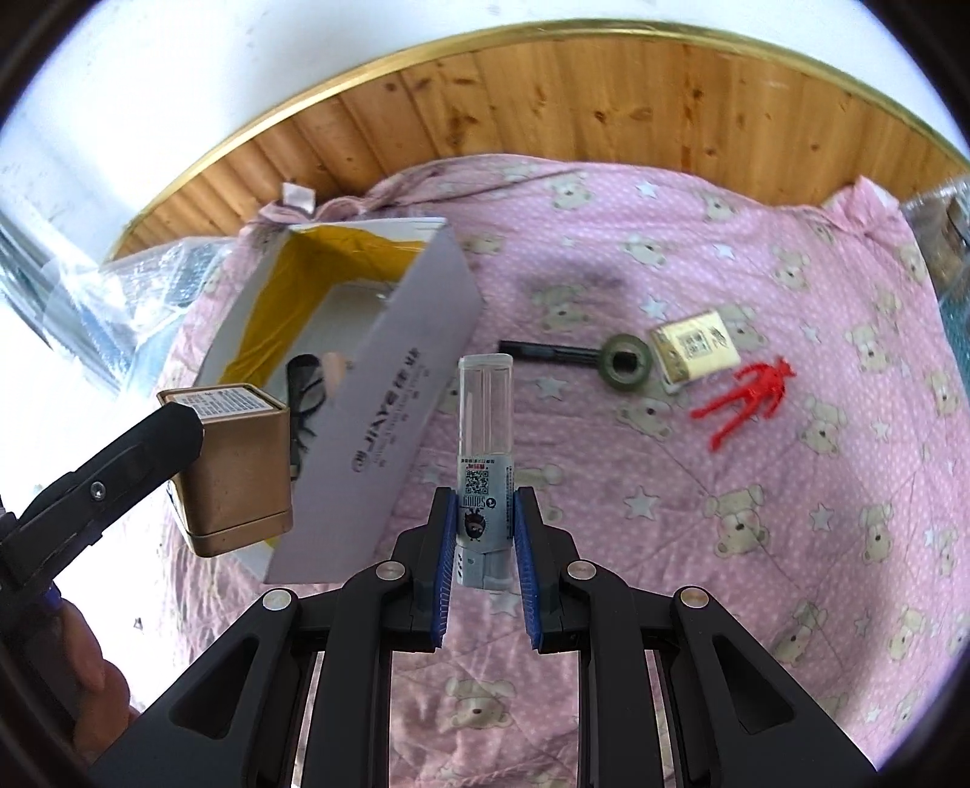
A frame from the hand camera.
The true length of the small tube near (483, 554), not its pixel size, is 0.081 m.
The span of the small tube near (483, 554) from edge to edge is 0.018 m.
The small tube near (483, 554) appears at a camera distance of 0.116 m.
